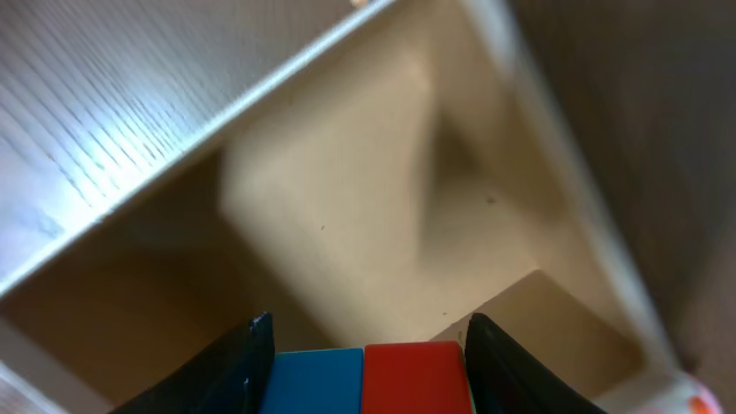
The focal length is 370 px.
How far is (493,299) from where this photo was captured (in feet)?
0.828

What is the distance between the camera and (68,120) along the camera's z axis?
0.624 ft

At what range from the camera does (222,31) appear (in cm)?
18.7

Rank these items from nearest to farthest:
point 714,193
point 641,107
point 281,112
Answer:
1. point 281,112
2. point 641,107
3. point 714,193

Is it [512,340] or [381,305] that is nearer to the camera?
[512,340]

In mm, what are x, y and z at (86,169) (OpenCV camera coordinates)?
(-149, -19, 198)

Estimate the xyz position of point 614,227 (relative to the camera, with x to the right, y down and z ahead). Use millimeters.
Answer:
(169, 15, 250)

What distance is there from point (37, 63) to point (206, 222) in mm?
110

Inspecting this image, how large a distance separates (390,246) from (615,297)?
0.571ft

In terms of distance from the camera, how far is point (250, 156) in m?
0.206

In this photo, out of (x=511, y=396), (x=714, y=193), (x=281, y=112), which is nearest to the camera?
(x=511, y=396)

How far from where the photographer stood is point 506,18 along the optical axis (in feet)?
0.666

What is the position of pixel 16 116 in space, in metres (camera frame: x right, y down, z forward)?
(-0.176, -0.045, 0.187)

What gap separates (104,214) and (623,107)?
12.24 inches

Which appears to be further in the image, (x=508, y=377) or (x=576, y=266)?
(x=576, y=266)

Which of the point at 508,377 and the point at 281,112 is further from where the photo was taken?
the point at 281,112

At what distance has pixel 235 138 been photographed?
20.3 centimetres

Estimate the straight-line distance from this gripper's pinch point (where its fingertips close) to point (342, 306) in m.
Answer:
0.149

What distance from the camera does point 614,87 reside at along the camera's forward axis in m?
0.222

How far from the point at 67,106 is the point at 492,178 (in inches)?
9.30

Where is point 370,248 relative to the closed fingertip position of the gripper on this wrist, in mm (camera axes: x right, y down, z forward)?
(4, -8, 136)

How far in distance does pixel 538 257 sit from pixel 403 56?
0.156 meters

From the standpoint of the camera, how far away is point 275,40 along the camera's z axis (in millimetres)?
192

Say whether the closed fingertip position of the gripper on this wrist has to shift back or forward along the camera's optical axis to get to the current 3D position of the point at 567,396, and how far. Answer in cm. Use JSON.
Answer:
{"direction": "back", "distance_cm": 3.6}

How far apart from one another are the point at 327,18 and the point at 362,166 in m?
0.080

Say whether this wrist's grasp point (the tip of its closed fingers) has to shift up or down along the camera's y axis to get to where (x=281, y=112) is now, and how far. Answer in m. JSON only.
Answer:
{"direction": "up", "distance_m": 0.085}

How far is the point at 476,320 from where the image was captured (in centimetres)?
8.9
